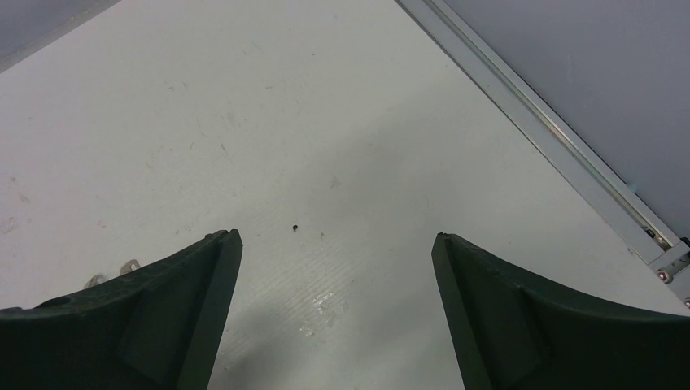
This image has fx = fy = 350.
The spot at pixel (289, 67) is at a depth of 0.405 m.
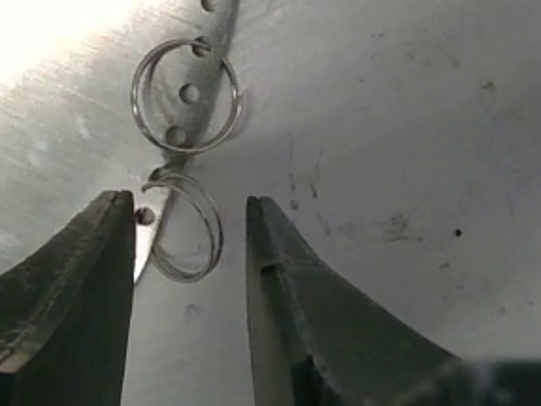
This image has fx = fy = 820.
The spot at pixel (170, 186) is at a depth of 0.174 m.
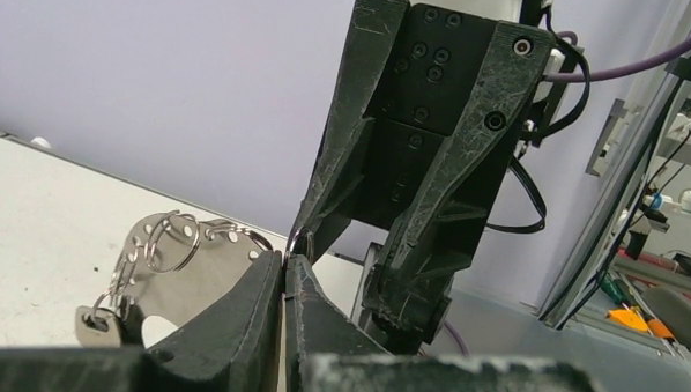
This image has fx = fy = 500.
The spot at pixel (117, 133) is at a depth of 0.853 m.
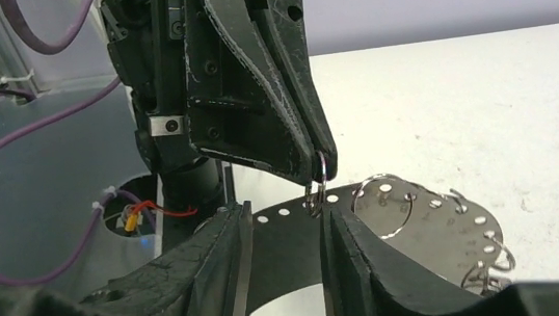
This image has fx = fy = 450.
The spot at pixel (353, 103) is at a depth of 0.640 m.
